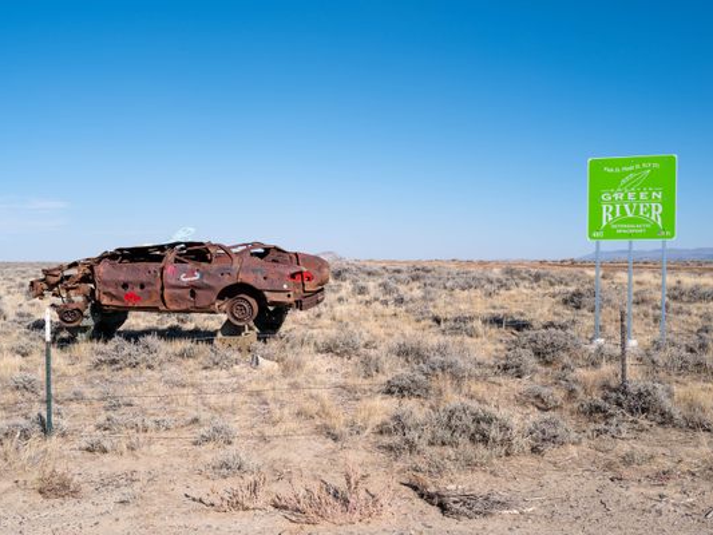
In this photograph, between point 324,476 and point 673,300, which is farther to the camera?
point 673,300

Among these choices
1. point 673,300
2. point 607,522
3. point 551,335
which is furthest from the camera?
point 673,300

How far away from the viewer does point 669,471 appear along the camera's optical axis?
5725mm

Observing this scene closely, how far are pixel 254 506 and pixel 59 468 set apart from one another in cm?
226

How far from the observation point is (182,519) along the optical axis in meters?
4.78

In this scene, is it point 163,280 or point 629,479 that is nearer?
point 629,479

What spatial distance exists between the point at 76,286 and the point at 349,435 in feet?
23.1

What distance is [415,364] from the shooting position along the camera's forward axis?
398 inches

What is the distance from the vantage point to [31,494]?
5.21m

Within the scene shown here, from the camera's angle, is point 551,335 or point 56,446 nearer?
point 56,446

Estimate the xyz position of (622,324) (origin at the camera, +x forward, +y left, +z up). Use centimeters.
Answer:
(800, -365, -78)

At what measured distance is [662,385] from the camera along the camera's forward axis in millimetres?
8163

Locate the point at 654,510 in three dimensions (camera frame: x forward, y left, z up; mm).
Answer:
(4895, -2501, -2037)

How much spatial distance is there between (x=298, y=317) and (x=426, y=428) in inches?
389

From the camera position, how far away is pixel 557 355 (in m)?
10.7

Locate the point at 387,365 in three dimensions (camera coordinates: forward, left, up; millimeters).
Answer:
(9963, -524, -1683)

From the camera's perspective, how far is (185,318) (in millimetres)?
15546

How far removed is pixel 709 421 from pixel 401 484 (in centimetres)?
410

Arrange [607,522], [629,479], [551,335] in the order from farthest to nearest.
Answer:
[551,335] > [629,479] > [607,522]

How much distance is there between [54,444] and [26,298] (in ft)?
58.4

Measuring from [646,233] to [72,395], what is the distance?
11.1 metres

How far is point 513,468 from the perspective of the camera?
5.88 meters

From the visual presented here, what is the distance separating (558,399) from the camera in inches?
318
